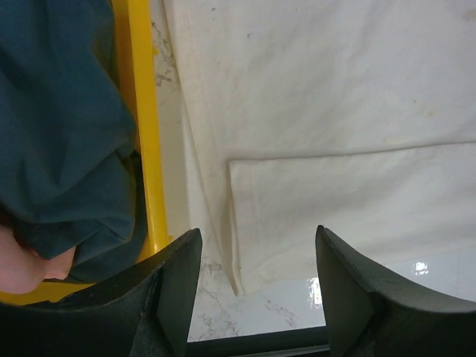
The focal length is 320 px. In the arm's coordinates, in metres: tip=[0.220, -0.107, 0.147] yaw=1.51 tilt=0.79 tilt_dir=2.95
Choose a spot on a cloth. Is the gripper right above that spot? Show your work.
Cloth: pixel (65, 125)
Spot straight below the gripper: (239, 202)
Gap right in the picture ≈ -0.113 m
Gap up in the picture ≈ 0.057 m
Picture right, in the arm's axes = (cos(yaw), sin(yaw)) = (cos(1.51), sin(1.51)) = (0.061, 0.998)
Picture up, in the arm's axes = (-sin(yaw), cos(yaw)) = (-0.998, 0.061)
Move = gap right · picture right + gap up · picture up = -0.113 · (0.061, 0.998) + 0.057 · (-0.998, 0.061) = (-0.064, -0.109) m
Goal = tip + move = (0.220, -0.107) + (-0.064, -0.109) = (0.156, -0.216) m
Length of the move = √((-0.064)² + (-0.109)²) = 0.126 m
Lined up (within 0.02 m)? 0.126 ≥ 0.02, so no
